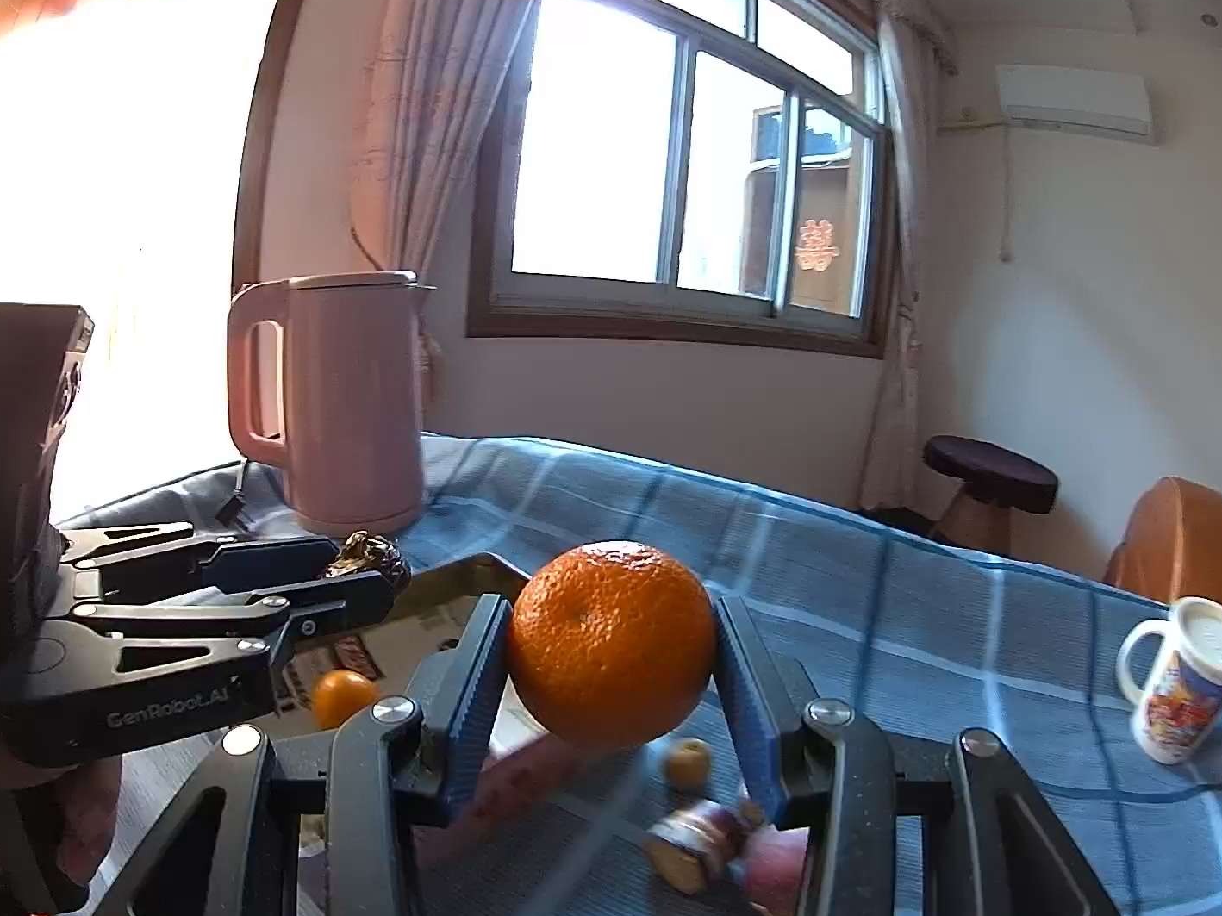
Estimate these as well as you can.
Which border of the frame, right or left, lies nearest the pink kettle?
left
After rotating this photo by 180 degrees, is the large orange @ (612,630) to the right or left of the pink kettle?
left
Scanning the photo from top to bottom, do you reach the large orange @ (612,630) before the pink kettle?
no
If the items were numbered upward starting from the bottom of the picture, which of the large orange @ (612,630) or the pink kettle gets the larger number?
the pink kettle
